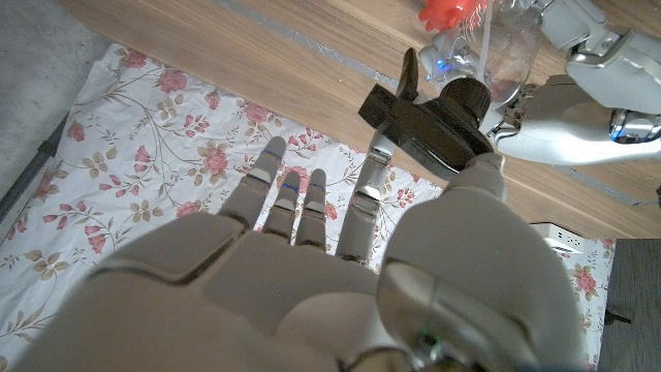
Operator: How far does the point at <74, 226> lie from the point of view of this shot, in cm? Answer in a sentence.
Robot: Measured from the camera, the point at <74, 226> is 47.5 centimetres away.
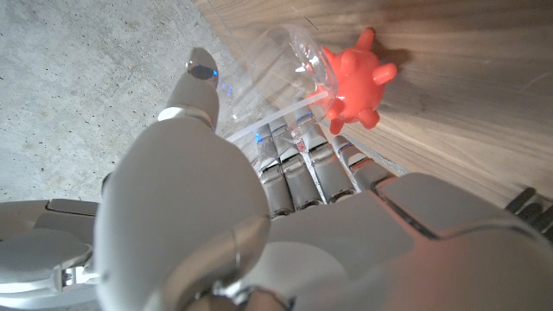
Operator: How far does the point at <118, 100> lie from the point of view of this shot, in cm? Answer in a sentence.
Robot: Measured from the camera, the point at <118, 100> is 64.4 centimetres away.
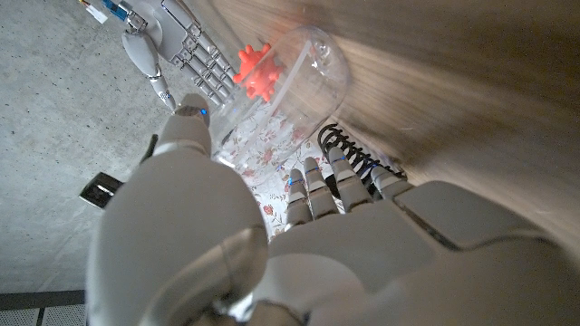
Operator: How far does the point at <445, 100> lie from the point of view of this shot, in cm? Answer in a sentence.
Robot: Measured from the camera, the point at <445, 100> is 8.8 centimetres away.
